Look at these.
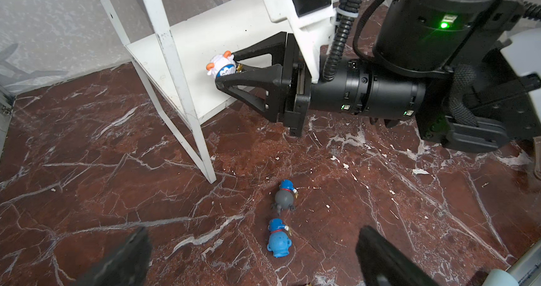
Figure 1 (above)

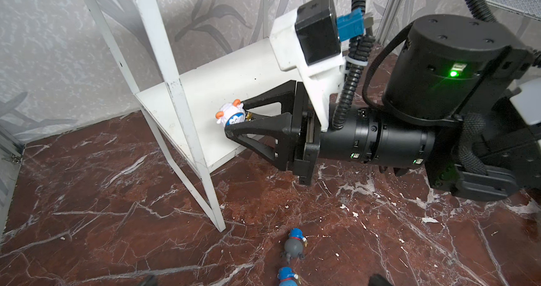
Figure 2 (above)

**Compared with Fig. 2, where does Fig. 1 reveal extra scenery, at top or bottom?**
bottom

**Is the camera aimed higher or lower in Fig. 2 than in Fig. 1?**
higher

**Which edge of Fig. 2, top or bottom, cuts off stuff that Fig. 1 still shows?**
bottom

